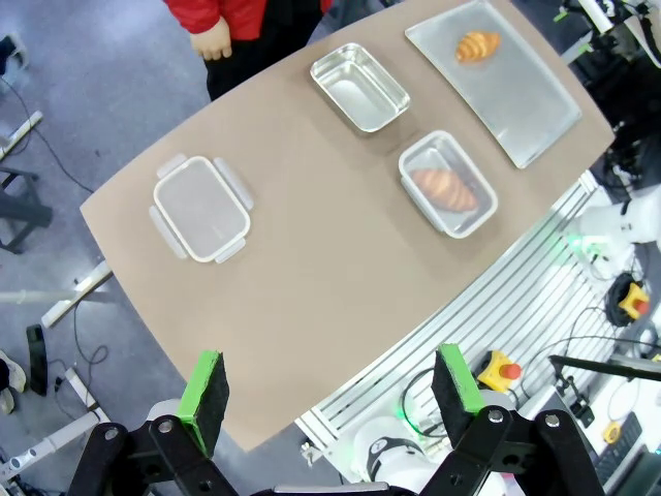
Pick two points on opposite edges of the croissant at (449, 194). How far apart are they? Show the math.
True size ≈ 10.7 cm
Endpoints: (427, 169), (463, 211)
Apparent size = √((463 − 427)² + (211 − 169)²) = 55 px
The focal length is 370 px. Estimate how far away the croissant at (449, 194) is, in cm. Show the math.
Depth = focal length × true size ÷ apparent size = 370 × 10.7 ÷ 55 = 72.0 cm
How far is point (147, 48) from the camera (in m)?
1.60
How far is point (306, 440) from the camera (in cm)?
146.9
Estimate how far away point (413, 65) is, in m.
0.74
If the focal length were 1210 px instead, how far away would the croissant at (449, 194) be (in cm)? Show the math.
Depth = focal length × true size ÷ apparent size = 1210 × 10.7 ÷ 55 = 235.4 cm
